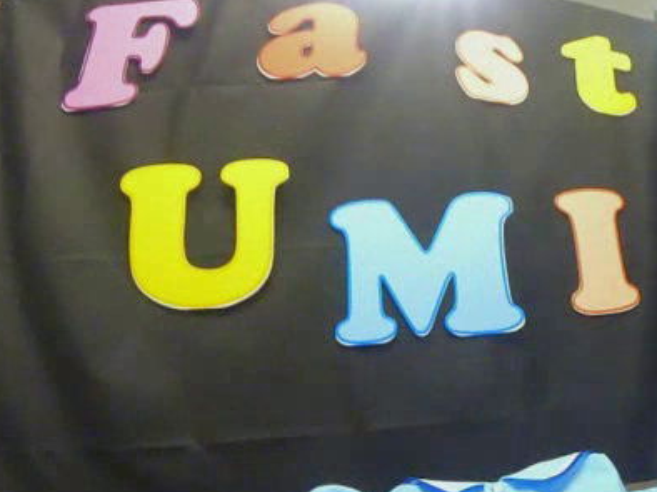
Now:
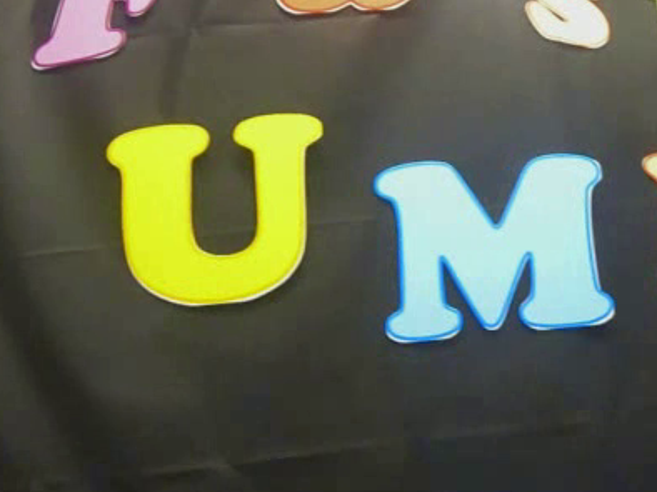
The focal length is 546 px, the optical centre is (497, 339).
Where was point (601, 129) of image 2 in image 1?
[518, 171]
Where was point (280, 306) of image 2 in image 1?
[251, 313]
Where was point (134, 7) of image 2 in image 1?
[145, 65]
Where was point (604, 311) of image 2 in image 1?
[516, 320]
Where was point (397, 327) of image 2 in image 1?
[344, 333]
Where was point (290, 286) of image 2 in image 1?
[260, 297]
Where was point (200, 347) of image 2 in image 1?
[184, 343]
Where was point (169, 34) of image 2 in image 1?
[172, 89]
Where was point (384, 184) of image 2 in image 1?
[337, 217]
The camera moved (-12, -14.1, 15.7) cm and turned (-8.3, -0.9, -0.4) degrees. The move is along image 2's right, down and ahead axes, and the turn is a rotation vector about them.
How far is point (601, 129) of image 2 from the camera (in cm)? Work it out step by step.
Same point in image 1: (518, 171)
Lens distortion: too large to triangulate
Estimated depth: about 88.7 cm
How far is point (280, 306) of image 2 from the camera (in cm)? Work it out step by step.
Same point in image 1: (251, 313)
Lens distortion: too large to triangulate
Estimated depth: about 76.6 cm
